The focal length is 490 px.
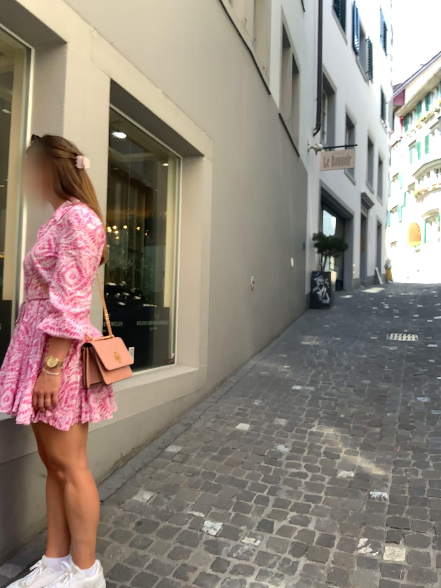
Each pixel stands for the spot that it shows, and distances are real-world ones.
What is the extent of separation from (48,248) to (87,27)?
1.44 meters

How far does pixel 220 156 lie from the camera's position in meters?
4.38

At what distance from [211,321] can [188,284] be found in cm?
46

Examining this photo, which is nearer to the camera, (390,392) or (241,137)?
(390,392)

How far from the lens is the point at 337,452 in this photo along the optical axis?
3057mm

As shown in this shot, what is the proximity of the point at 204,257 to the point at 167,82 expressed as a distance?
1.36 m

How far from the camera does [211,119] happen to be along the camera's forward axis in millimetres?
4172

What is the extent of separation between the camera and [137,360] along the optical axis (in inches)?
168

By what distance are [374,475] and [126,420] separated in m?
1.44

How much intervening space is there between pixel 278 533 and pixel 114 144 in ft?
11.2

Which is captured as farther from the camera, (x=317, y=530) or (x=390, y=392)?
(x=390, y=392)

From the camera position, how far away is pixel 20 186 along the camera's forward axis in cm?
251

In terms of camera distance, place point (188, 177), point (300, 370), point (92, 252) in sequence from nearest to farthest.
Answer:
point (92, 252), point (188, 177), point (300, 370)

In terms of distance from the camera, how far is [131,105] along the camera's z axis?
3133mm

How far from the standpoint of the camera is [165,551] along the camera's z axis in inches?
82.7

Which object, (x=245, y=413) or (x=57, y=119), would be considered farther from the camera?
(x=245, y=413)

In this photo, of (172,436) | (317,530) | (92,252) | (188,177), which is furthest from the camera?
(188,177)

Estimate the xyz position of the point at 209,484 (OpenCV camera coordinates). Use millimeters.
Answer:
(-67, 1031, 2650)

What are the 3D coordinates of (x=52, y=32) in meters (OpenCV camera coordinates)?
(-0.79, -1.21, 2.31)

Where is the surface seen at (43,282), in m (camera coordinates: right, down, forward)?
(-0.63, -0.03, 1.75)

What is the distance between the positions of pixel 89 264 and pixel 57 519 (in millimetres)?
979

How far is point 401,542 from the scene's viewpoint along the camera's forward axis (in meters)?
2.16

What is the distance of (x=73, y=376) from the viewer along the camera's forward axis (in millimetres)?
1717
